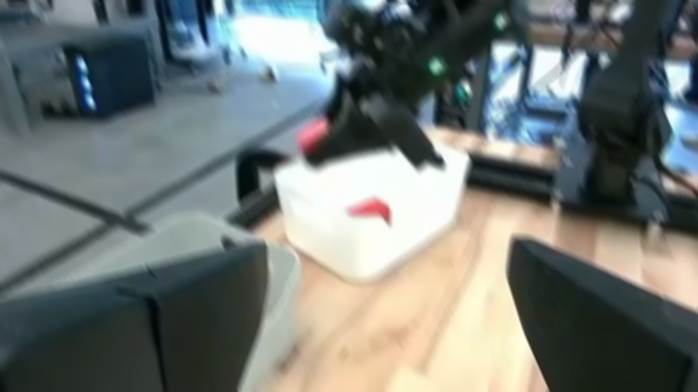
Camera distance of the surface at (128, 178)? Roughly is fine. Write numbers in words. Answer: two hundred thirty-eight centimetres
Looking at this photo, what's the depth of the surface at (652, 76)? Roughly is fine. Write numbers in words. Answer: fifty-two centimetres
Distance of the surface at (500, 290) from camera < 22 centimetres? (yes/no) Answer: no
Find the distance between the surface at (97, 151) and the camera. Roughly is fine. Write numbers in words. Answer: two hundred sixty-six centimetres
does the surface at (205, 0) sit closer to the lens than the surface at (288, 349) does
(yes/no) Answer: no
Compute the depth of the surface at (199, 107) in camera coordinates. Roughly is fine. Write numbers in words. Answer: three hundred twenty-six centimetres
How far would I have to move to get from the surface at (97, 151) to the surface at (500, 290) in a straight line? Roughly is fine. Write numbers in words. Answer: two hundred seventy-one centimetres
